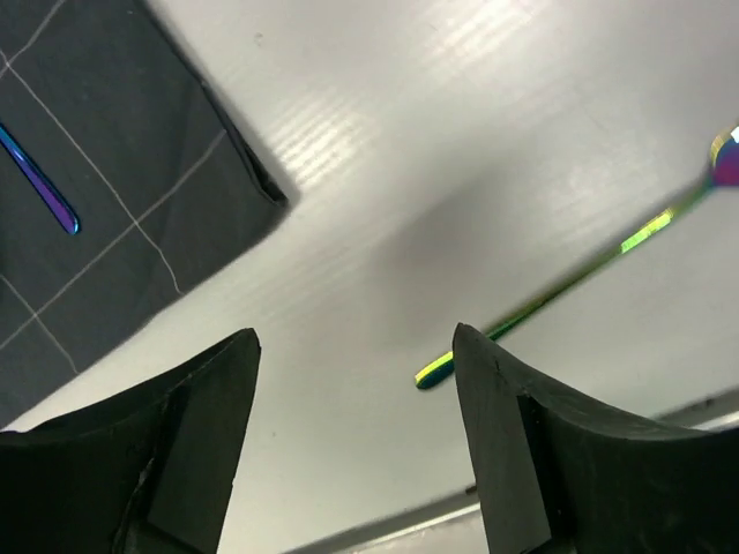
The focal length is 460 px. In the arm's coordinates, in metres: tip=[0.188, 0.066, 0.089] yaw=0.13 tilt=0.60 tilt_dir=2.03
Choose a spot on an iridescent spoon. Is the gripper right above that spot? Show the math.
Iridescent spoon: at (722, 147)
Going straight down, the gripper lands at: (393, 279)
Error right in the picture ≈ 0.123 m
Error up in the picture ≈ 0.057 m
Picture right, in the arm's axes = (cos(yaw), sin(yaw)) = (cos(0.13), sin(0.13)) = (0.992, 0.130)
Picture up, in the arm's axes = (-sin(yaw), cos(yaw)) = (-0.130, 0.992)
Move = error right × picture right + error up × picture up = 0.123 × (0.992, 0.130) + 0.057 × (-0.130, 0.992) = (0.115, 0.073) m
New position = tip + move = (0.188, 0.066) + (0.115, 0.073) = (0.303, 0.139) m
Length of the move = √(0.115² + 0.073²) = 0.136 m
Lined up (within 0.02 m)? 0.136 ≥ 0.02, so no
